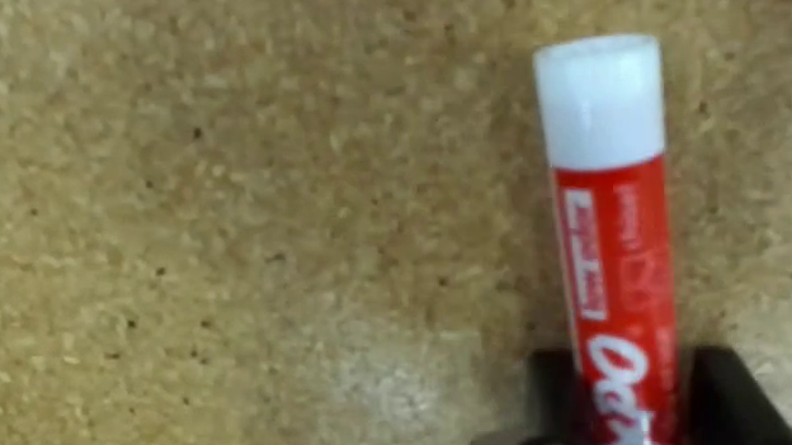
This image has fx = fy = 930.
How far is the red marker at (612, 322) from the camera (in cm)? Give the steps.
Actual size ≈ 1.7 cm
Edge pixels: (570, 325), (675, 319)
Size in pixels = √((675 − 570)² + (325 − 319)²) = 105 px
Depth = focal length × actual size ÷ size in pixels = 930 × 1.7 ÷ 105 = 15.1 cm
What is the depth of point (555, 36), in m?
0.148
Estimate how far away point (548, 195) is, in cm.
15.9
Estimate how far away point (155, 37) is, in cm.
14.8
